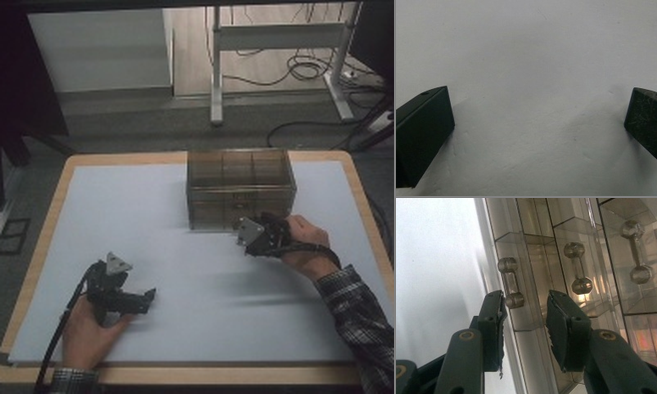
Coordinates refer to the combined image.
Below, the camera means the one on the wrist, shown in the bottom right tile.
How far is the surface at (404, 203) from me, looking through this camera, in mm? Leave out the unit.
102
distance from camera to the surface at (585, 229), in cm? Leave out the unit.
13
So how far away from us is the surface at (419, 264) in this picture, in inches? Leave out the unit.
4
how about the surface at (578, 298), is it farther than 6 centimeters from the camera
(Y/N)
Y.
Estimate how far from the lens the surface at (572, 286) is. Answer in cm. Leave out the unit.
12
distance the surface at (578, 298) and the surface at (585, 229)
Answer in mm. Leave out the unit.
50
